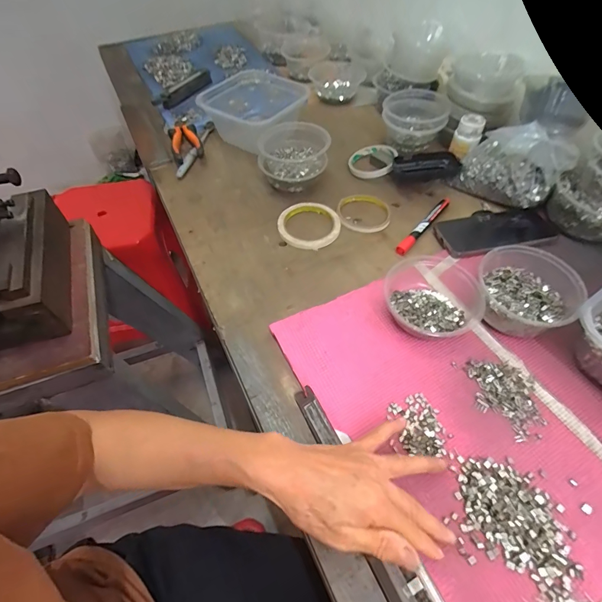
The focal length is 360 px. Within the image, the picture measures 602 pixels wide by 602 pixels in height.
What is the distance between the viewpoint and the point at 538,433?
1.228 ft

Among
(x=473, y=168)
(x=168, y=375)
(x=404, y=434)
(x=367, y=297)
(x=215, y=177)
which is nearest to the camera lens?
(x=404, y=434)

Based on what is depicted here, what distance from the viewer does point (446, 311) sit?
1.461 feet

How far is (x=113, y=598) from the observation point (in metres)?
0.373

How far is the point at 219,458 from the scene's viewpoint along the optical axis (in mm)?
306

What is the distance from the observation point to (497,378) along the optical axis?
0.407 meters

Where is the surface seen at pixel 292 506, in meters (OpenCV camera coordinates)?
(-0.007, 0.158, 0.280)

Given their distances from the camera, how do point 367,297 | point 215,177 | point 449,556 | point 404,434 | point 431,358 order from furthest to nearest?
point 215,177 → point 367,297 → point 431,358 → point 404,434 → point 449,556

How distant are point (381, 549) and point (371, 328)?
0.238 m

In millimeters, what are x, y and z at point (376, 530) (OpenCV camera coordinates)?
(58, 176, 279)

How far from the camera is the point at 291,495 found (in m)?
0.282

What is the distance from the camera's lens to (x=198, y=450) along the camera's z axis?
31.4 centimetres

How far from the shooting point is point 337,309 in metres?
0.470

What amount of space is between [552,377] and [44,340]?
25.38 inches

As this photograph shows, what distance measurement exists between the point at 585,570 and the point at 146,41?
1.221m

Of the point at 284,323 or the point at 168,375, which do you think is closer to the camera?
the point at 284,323

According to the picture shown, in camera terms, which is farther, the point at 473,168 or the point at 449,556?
the point at 473,168

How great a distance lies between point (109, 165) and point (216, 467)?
1564 millimetres

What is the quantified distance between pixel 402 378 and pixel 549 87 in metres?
0.463

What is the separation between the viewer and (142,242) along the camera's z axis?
95.1cm

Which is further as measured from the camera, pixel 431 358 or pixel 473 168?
pixel 473 168

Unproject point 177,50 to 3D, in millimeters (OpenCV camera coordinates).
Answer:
(-310, -629, 914)

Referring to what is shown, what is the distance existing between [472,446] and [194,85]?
2.876 ft
